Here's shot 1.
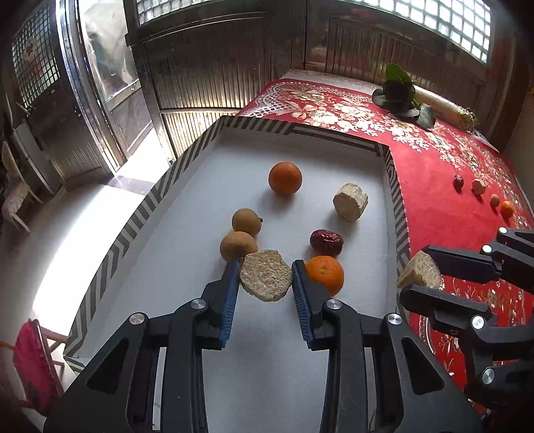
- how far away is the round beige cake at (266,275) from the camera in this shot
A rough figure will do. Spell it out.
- Eleven centimetres
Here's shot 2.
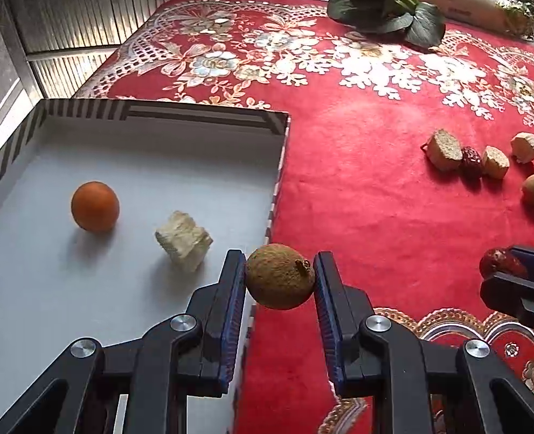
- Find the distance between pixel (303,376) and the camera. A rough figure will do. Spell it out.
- Sixteen centimetres
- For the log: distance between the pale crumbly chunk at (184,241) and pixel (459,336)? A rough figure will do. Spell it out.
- Seventeen centimetres
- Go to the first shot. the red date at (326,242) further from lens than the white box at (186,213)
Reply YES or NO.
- NO
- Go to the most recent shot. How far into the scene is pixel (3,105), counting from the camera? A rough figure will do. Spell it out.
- One hundred fifty-one centimetres
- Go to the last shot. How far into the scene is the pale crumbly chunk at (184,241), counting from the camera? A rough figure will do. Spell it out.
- Seventeen centimetres
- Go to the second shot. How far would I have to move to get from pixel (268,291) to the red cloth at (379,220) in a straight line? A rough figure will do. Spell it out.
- Thirteen centimetres
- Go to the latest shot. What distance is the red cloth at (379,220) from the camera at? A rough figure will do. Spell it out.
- Twenty-one centimetres
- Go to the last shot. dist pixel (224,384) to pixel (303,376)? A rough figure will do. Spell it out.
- Ten centimetres
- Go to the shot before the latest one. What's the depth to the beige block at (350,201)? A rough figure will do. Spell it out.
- Seventeen centimetres
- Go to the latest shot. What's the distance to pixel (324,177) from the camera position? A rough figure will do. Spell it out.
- Twenty-three centimetres
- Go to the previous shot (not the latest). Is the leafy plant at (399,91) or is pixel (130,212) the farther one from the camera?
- Pixel (130,212)
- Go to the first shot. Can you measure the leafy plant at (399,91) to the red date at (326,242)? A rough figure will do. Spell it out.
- Forty-four centimetres
